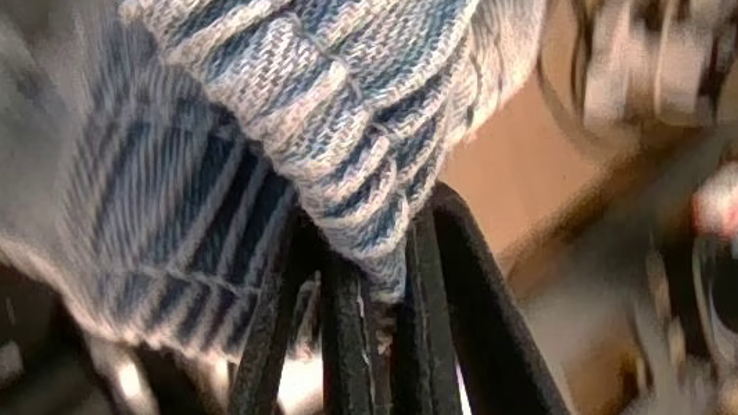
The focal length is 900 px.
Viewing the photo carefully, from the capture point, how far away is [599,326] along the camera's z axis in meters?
0.451

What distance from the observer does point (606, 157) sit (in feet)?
4.078

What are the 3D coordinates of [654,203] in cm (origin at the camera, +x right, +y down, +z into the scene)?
(14.0, -0.2, 46.4)

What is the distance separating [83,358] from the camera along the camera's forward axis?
647 millimetres

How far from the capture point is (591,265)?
17.42 inches

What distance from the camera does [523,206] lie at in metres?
1.172

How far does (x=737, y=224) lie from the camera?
0.454m

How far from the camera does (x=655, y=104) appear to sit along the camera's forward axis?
1.233 meters

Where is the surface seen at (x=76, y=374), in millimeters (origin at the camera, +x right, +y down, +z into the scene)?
(-214, 122, 644)

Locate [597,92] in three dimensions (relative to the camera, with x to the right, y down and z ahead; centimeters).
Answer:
(28.6, -14.6, 118.1)

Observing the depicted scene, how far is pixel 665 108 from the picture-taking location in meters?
1.238

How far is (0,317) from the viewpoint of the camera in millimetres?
568

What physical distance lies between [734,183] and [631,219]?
5.7 cm
